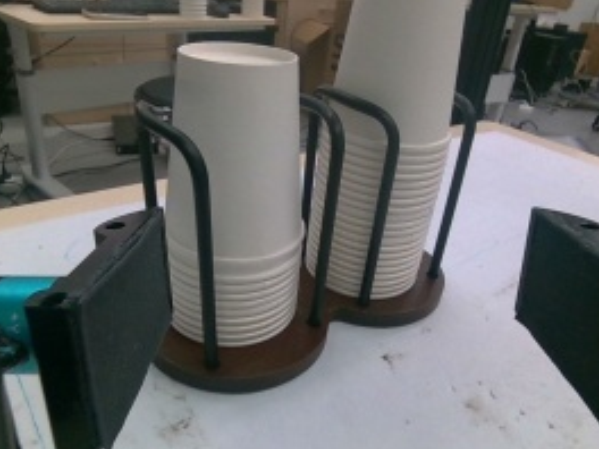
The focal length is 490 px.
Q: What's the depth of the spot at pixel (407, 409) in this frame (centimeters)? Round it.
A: Roughly 25 centimeters
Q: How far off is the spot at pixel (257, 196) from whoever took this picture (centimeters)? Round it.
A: Roughly 23 centimeters
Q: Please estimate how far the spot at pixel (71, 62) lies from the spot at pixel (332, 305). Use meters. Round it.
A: Roughly 1.84 meters
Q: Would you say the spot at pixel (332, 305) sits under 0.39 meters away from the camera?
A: Yes
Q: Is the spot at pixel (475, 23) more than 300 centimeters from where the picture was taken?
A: No
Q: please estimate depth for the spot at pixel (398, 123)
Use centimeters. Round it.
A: Roughly 25 centimeters
